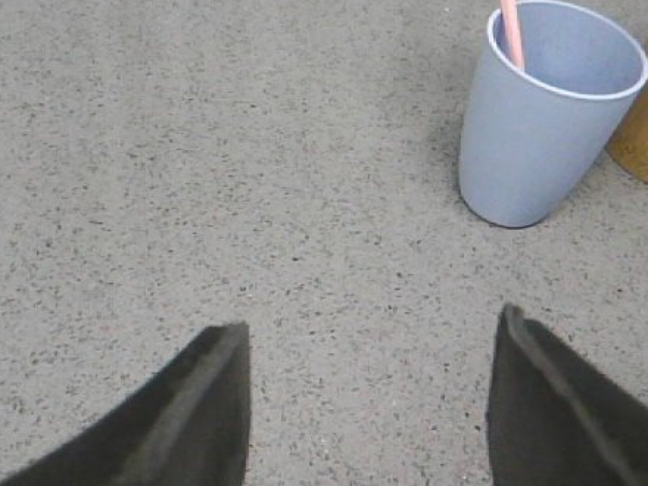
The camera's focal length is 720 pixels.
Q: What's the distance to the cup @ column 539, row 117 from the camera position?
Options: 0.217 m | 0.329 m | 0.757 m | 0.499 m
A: 0.329 m
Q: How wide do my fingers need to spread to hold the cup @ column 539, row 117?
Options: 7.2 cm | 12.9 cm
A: 7.2 cm
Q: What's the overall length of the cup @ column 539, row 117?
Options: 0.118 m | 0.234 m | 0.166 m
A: 0.118 m
